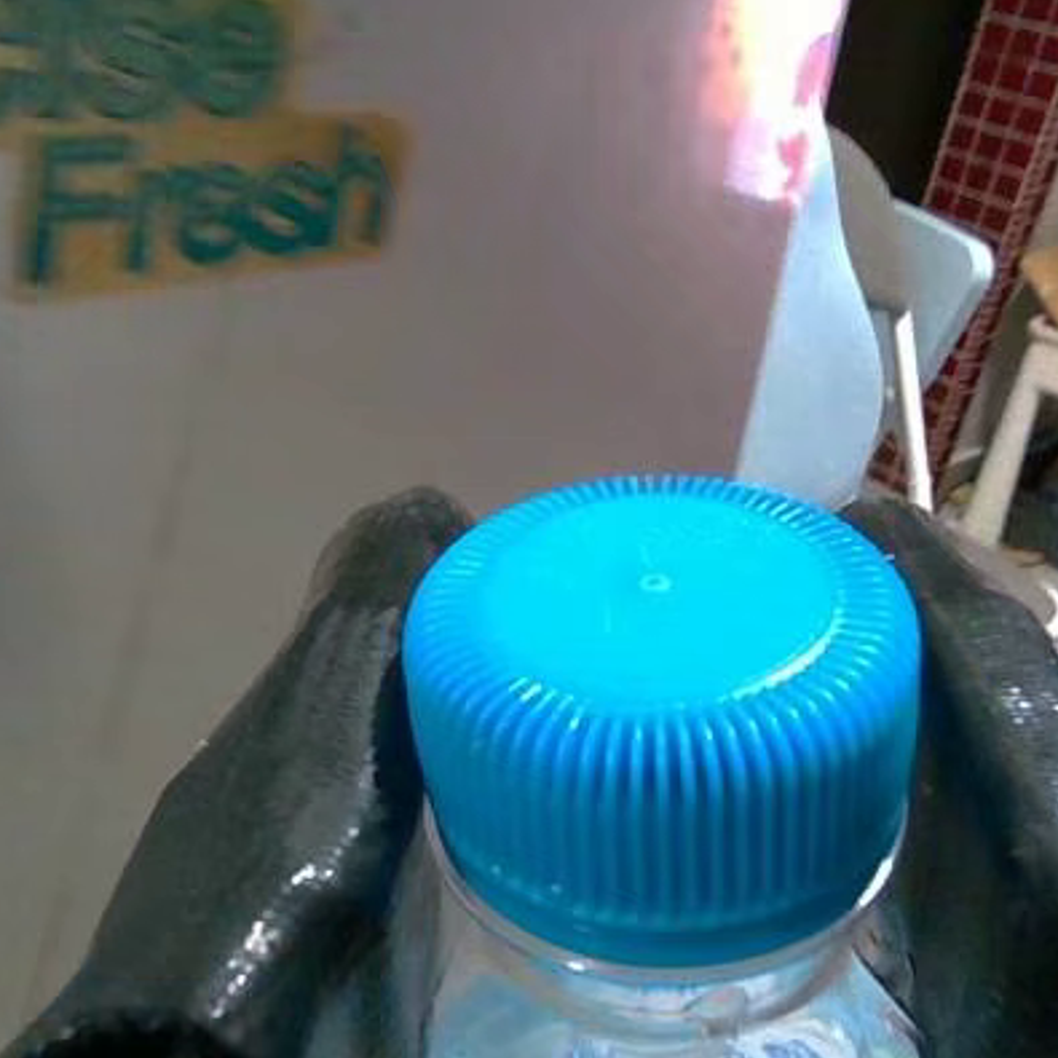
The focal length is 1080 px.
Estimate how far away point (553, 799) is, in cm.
6.0
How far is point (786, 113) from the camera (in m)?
0.46
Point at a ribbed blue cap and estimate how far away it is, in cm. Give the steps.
Position in the image: (662, 670)
Opposite edges: (413, 721), (914, 721)
Span in the image = 914 − 413 = 501 px
True span ≈ 3.0 cm
Distance from the camera = focal length × true span ÷ span in the image = 1080 × 3.0 ÷ 501 = 6.5 cm
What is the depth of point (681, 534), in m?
0.07
